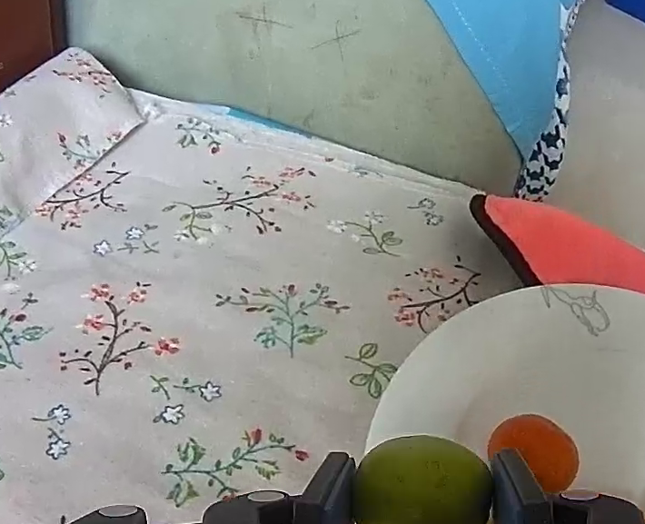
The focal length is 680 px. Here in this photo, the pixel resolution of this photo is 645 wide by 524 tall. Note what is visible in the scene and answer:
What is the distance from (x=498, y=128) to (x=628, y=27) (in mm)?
1384

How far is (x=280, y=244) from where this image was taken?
1.107 ft

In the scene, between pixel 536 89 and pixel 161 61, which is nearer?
pixel 536 89

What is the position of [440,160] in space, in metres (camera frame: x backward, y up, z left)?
(-0.391, 0.060, -0.068)

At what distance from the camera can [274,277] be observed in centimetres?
31.9

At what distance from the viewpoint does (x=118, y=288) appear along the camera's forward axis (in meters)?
0.302

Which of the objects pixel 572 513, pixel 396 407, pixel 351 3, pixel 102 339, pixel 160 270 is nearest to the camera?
pixel 572 513

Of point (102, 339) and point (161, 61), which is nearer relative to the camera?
point (102, 339)

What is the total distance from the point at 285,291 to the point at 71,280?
0.334 feet

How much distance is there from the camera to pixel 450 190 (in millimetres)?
381

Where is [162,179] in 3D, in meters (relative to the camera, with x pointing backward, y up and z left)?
(-0.369, 0.046, 0.090)

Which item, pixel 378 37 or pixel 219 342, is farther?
pixel 378 37

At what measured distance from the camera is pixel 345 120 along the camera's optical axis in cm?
39.9

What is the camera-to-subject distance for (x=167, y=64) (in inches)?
16.43

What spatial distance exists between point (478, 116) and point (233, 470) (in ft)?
0.767

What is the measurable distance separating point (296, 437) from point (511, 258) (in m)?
0.131

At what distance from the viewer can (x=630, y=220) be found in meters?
0.914

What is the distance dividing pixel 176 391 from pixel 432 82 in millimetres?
214

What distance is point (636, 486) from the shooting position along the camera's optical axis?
0.769 ft

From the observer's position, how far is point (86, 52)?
0.400 metres

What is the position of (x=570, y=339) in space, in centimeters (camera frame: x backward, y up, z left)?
(-27.6, -3.3, -10.6)

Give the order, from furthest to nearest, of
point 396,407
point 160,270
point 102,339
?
1. point 160,270
2. point 102,339
3. point 396,407

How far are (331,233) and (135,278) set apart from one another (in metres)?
0.102
